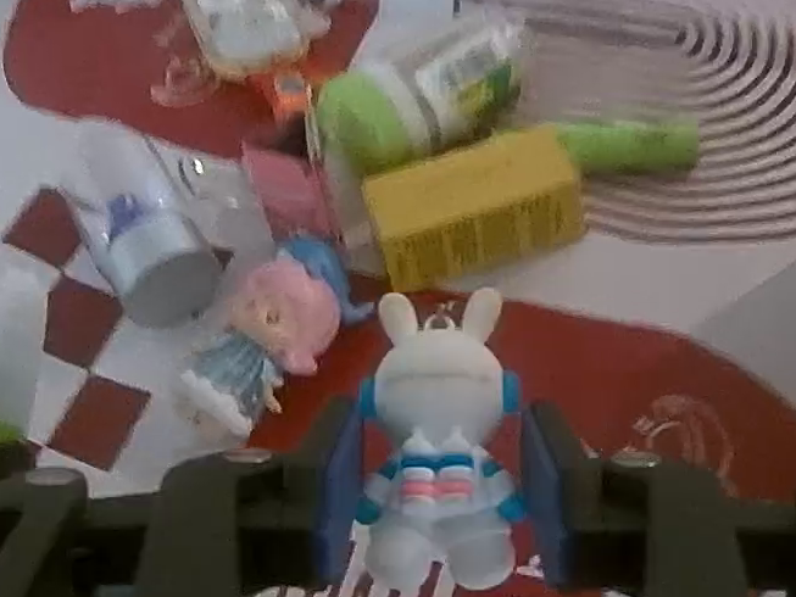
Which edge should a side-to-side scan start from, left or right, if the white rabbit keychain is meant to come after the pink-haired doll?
left

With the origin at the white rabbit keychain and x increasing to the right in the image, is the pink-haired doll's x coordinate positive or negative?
negative

